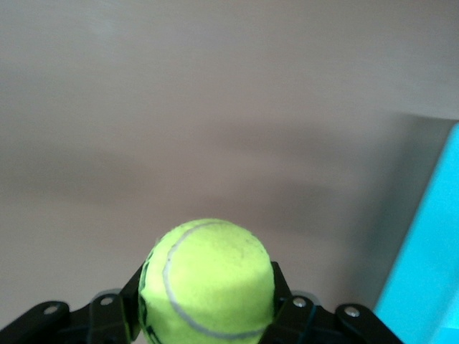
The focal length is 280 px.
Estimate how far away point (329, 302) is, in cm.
39.7
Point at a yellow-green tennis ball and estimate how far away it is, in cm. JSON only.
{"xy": [206, 284], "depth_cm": 12.2}
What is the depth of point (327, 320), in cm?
10.8
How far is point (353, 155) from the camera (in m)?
0.33
